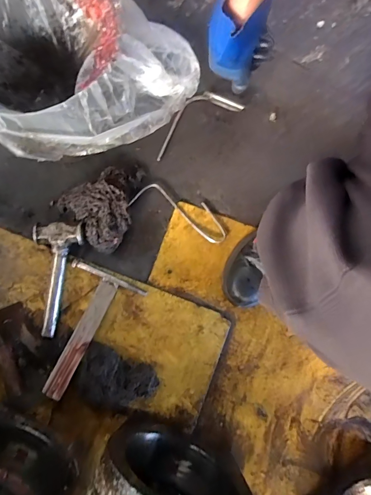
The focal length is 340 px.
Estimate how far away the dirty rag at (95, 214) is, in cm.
66.2
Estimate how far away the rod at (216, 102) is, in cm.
70.1
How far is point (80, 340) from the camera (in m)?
0.62
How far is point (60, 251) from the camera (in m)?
0.62
